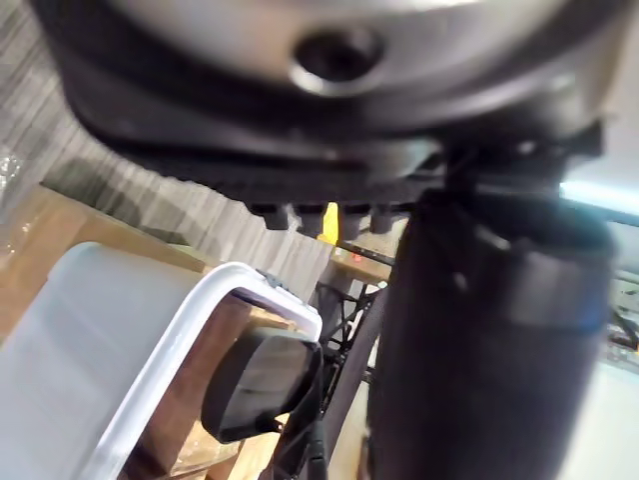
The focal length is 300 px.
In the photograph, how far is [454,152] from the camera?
0.157 feet

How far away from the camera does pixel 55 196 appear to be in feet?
1.678

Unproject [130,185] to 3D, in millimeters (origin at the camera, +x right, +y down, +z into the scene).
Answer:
(-498, -172, 731)

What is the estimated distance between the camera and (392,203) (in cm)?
7.4

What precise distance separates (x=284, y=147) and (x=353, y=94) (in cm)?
1.3

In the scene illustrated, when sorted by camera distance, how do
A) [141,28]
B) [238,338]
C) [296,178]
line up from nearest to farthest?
[141,28]
[296,178]
[238,338]

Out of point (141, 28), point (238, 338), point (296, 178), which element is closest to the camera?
point (141, 28)

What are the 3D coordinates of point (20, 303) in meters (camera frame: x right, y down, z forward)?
(-0.507, 0.078, 0.474)

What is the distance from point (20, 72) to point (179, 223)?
46.6 cm

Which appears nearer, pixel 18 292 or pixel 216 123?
pixel 216 123

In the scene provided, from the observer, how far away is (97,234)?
18.74 inches

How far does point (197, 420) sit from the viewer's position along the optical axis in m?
0.390

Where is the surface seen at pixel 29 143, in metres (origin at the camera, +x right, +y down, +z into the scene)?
(-0.567, -0.209, 0.544)

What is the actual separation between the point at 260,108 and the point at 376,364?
0.055 meters

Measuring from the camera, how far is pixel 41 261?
484 millimetres

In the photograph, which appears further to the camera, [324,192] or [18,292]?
[18,292]

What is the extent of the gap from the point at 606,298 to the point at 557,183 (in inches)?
0.76

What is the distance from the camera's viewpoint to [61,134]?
0.583 m

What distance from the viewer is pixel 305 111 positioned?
0.042 m

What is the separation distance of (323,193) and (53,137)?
2.543ft

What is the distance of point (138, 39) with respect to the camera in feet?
0.118

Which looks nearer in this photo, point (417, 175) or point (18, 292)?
point (417, 175)

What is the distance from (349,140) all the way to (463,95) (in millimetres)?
16
